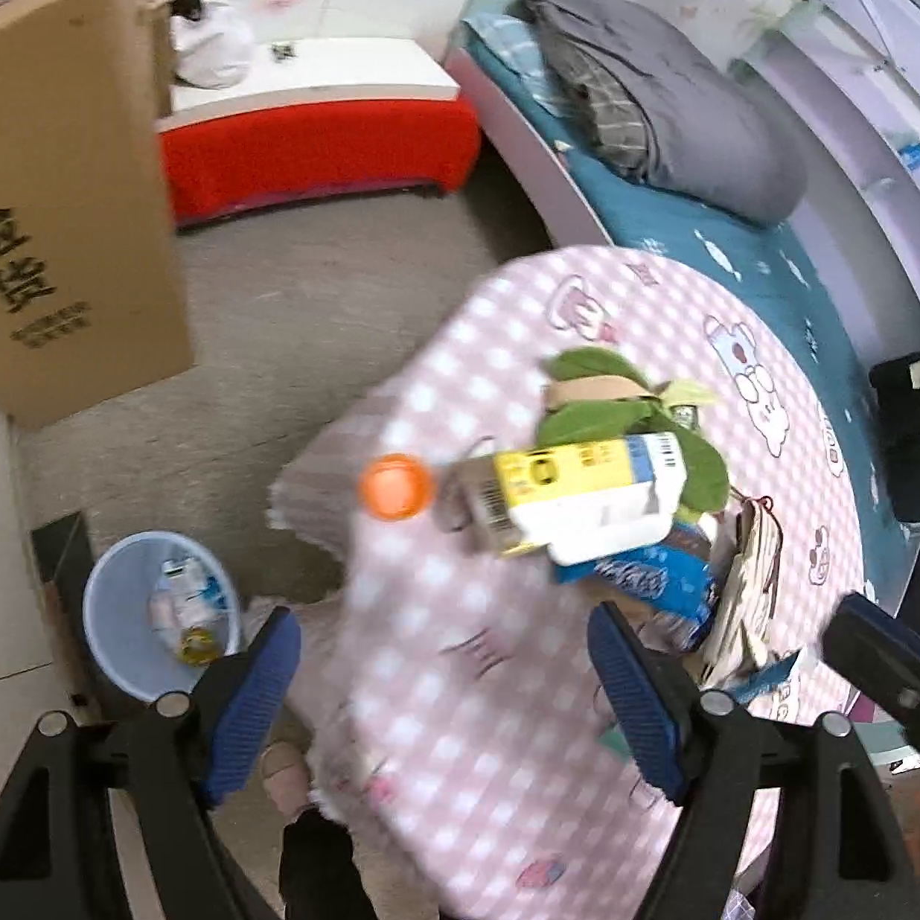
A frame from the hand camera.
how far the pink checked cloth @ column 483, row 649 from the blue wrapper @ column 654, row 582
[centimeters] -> Approx. 9.2 cm.
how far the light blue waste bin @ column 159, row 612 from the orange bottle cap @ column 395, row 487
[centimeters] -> Approx. 71.9 cm.
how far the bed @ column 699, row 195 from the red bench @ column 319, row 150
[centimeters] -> Approx. 90.9 cm.
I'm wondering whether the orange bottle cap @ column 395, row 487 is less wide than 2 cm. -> No.
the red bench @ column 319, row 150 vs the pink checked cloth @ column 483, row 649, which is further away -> The red bench.
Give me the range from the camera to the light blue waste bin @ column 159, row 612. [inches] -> Approx. 27.0 in.
